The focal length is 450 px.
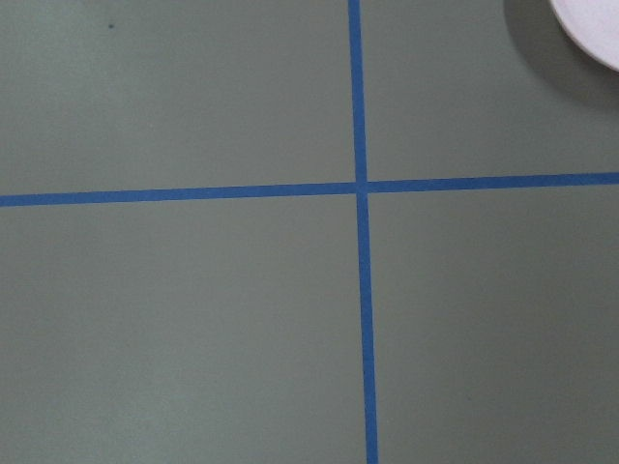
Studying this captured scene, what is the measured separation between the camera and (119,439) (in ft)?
1.347

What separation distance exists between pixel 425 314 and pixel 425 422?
0.305 feet

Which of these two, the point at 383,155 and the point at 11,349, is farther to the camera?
the point at 11,349

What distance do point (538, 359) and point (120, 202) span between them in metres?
0.386

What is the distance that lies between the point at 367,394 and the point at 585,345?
18.5 centimetres

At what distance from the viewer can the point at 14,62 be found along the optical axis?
0.411 metres

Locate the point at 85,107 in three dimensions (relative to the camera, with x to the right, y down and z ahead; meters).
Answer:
(-0.202, -0.114, 0.405)

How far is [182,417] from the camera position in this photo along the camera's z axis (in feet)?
1.328

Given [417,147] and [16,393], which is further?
[16,393]

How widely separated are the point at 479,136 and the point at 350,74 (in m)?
0.120

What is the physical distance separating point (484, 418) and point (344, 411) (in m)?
0.117

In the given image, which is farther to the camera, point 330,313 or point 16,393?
point 16,393

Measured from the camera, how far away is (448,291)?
1.242 ft

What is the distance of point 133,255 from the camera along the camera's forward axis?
40.5 cm

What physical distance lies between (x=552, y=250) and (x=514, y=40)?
177 mm

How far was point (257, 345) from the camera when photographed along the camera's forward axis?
396mm

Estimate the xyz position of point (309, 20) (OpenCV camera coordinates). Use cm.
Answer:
(0.0, -18.3, 38.5)

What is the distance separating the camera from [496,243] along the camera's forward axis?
1.227ft

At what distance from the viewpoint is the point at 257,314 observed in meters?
0.396

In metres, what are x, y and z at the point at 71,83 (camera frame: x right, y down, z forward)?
(-0.216, -0.136, 0.406)

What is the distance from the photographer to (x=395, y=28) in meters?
0.378
